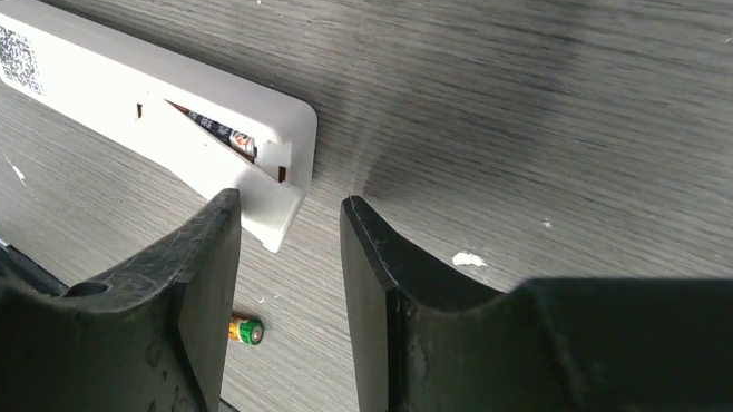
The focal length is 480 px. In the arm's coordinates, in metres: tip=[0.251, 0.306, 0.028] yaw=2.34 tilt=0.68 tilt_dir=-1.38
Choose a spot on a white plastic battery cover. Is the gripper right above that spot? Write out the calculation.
White plastic battery cover: pixel (94, 72)
Where the gripper would land: (289, 200)
Gap right in the image ≈ -0.077 m
Gap up in the image ≈ 0.027 m
Image right, in the arm's axes = (cos(yaw), sin(yaw)) = (cos(2.34), sin(2.34)) = (-0.696, 0.718)
Image up, in the arm's axes = (-sin(yaw), cos(yaw)) = (-0.718, -0.696)
Move = gap right * image right + gap up * image up = -0.077 * (-0.696, 0.718) + 0.027 * (-0.718, -0.696) = (0.034, -0.074) m
Goal = tip + move = (0.251, 0.306) + (0.034, -0.074) = (0.285, 0.232) m
Distance to move = sqrt(0.034^2 + (-0.074)^2) = 0.081 m
Lined up (within 0.02 m)? 0.081 >= 0.02, so no
